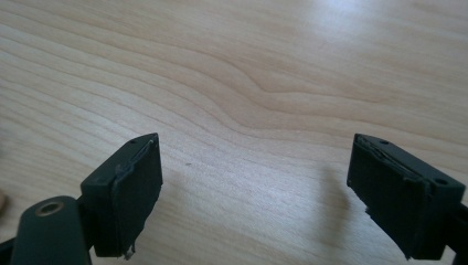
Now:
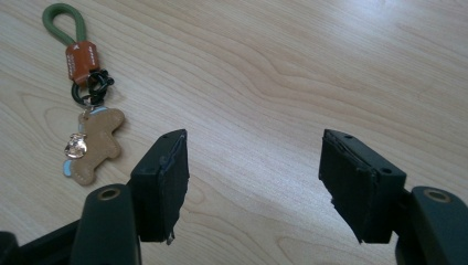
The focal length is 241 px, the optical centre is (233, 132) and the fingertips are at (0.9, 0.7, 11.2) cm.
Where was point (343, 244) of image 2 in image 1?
out of view
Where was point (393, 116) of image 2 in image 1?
[451, 135]
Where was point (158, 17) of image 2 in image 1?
[79, 30]
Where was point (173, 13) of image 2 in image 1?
[102, 24]
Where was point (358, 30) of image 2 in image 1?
[362, 17]
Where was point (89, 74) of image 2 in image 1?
out of view
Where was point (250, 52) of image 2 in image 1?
[216, 64]
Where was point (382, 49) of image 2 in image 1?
[404, 38]
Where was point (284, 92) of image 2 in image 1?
[275, 118]
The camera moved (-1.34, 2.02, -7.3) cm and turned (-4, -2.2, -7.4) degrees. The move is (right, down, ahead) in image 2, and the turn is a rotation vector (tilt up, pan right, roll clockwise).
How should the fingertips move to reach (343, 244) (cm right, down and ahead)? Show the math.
In image 1: out of view, so can't triangulate
Estimated depth: about 15.2 cm
Right of the camera = (x - centre x) * depth / focal length = (343 - 233) * 15.2 / 241 = 6.9 cm
Down from the camera = (y - centre y) * depth / focal length = (244 - 132) * 15.2 / 241 = 7.1 cm
Offset = (right, down, depth) - fingertips = (6.9, 7.1, 15.2) - (0.9, 0.7, 11.2) = (6.0, 6.4, 4.0) cm
Would closing now pinch that exact spot? no
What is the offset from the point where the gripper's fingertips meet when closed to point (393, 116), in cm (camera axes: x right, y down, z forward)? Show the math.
In image 1: (451, 135)
Lens distortion: small
With the camera's turn undone = (451, 135) rotated by (4, 2.2, 7.4) degrees = (467, 148)
Shift in x = 467 - 393 = 74 px
Pixels from centre = 467 - 233 = 234 px
Depth = (focal length * move right - pixels from centre * move ahead) / shift = (241 * (-1.34) - 234 * (-7.3)) / 74 = (-322.94 - (-1708.2)) / 74 = 1385.26 / 74 = 18.7 cm
Right of the camera = (x - centre x) * depth / focal length = (393 - 233) * 18.7 / 241 = 12.4 cm
Down from the camera = (y - centre y) * depth / focal length = (116 - 132) * 18.7 / 241 = -1.2 cm
Offset = (right, down, depth) - fingertips = (12.4, -1.2, 18.7) - (0.9, 0.7, 11.2) = (11.5, -1.9, 7.5) cm
Would closing now pinch that exact spot? no
